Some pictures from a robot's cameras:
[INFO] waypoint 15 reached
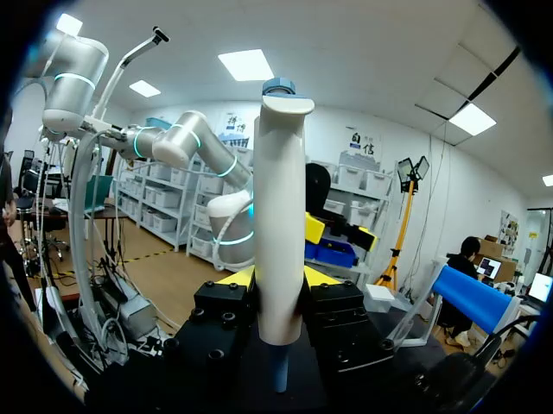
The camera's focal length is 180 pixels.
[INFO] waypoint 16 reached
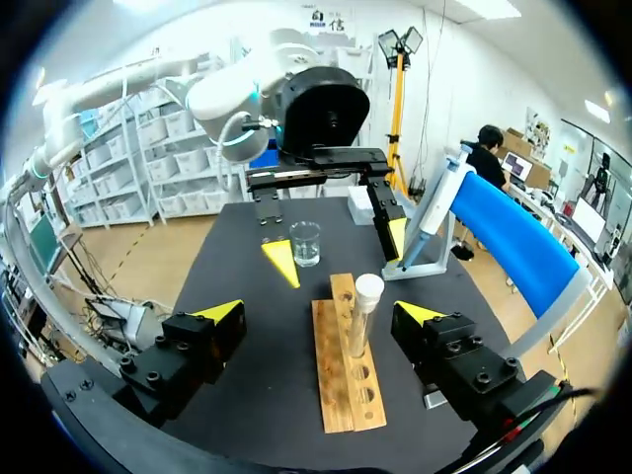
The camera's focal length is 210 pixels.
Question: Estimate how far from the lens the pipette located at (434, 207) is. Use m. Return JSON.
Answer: {"value_m": 0.27}

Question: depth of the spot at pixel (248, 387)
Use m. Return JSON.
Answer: {"value_m": 0.24}

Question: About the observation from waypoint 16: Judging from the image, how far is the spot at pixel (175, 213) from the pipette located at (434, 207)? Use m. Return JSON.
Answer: {"value_m": 2.44}

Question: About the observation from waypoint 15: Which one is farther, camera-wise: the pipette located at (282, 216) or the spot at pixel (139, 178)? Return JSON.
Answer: {"value": "spot at pixel (139, 178)"}

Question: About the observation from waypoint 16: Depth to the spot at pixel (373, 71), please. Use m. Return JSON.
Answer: {"value_m": 1.39}

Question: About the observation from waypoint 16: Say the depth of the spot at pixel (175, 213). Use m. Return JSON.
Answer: {"value_m": 1.93}

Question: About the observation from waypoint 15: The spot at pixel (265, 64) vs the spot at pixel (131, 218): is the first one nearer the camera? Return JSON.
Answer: {"value": true}

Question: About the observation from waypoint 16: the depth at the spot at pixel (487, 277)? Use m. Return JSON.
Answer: {"value_m": 1.33}

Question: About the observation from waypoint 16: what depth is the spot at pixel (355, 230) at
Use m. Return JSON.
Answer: {"value_m": 0.58}

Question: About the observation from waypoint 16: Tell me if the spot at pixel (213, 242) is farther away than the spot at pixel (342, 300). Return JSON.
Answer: {"value": true}

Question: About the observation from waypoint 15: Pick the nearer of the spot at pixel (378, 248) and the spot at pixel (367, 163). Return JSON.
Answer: {"value": "spot at pixel (378, 248)"}

